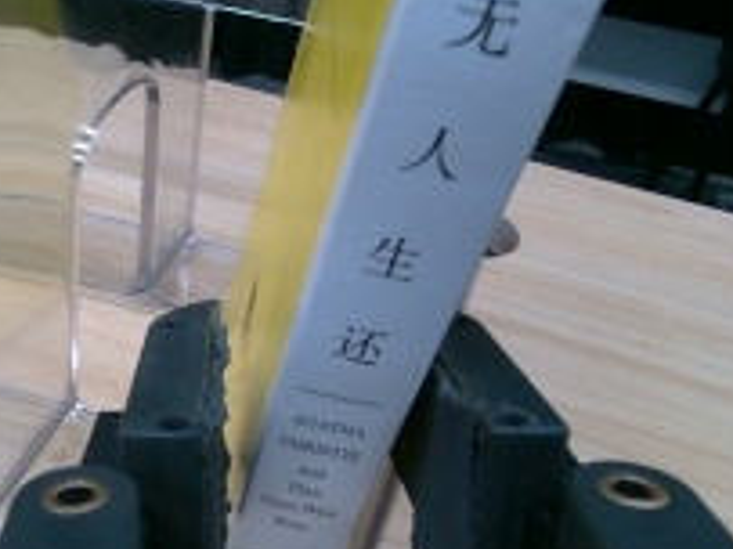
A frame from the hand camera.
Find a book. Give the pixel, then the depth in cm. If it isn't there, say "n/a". (420, 149), 6.6cm
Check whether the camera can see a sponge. no
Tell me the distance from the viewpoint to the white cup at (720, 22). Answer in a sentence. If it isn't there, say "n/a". n/a
